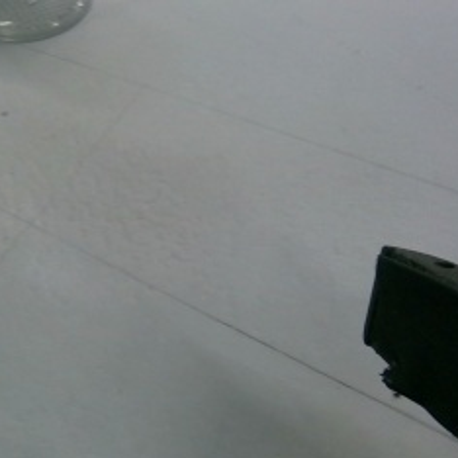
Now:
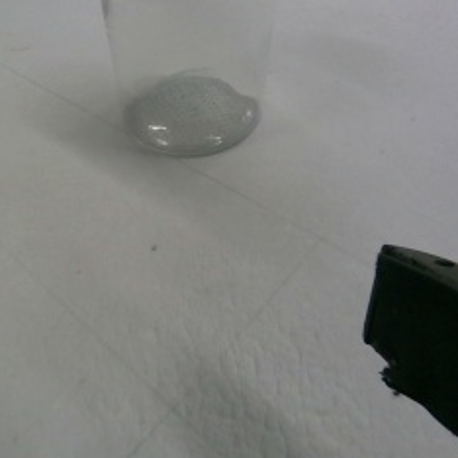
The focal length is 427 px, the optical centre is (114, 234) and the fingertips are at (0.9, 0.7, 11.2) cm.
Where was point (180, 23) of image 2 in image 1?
out of view
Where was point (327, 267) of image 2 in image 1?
[150, 104]
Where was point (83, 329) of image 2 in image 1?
out of view
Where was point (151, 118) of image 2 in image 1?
out of view
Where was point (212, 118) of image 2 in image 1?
[49, 8]
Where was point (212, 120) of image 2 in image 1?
[49, 9]
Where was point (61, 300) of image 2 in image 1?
out of view
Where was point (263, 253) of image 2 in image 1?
[98, 103]
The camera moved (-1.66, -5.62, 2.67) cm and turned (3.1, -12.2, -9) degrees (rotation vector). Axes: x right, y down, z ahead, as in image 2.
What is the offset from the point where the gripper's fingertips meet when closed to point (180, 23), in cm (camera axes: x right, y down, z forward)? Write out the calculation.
Match in image 1: out of view, so can't triangulate
Depth by eye ≈ 17.0 cm
Right of the camera = (x - centre x) · depth / focal length = (180 - 114) · 17.0 / 427 = 2.6 cm
Down from the camera = (y - centre y) · depth / focal length = (23 - 234) · 17.0 / 427 = -8.4 cm
From the fingertips = (right, down, depth) - fingertips = (2.6, -8.4, 17.0) - (0.9, 0.7, 11.2) = (1.7, -9.1, 5.8) cm
Is that point where the fingertips would close? no
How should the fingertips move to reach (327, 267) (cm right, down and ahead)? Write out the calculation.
Match in image 1: (150, 104)
Lens distortion: small
With the camera's turn undone = (150, 104) rotated by (-3.1, 12.2, 9) degrees = (262, 138)
Shift in y = 138 - 267 = -129 px
Pixels from centre = 138 - 234 = -96 px
Depth = (focal length · move down - pixels from centre · move ahead) / shift = (427 · (-5.62) - (-96) · 2.67) / (-129) = (-2399.74 - (-256.32)) / (-129) = -2143.42 / (-129) = 16.6 cm
Right of the camera = (x - centre x) · depth / focal length = (327 - 114) · 16.6 / 427 = 8.3 cm
Down from the camera = (y - centre y) · depth / focal length = (267 - 234) · 16.6 / 427 = 1.3 cm
From the fingertips = (right, down, depth) - fingertips = (8.3, 1.3, 16.6) - (0.9, 0.7, 11.2) = (7.4, 0.6, 5.4) cm
Is that point where the fingertips would close? no
